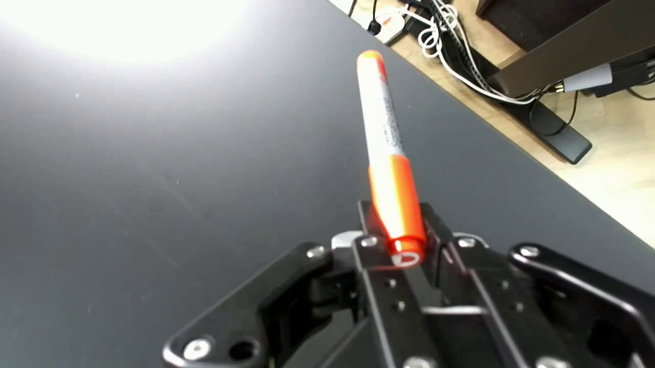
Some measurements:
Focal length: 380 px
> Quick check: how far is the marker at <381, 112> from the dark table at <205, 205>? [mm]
262
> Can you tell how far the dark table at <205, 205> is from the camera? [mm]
388
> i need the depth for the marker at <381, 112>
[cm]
18.3
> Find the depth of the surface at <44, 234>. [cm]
41.4
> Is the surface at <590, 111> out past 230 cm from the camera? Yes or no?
No
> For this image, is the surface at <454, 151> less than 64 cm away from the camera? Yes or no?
Yes
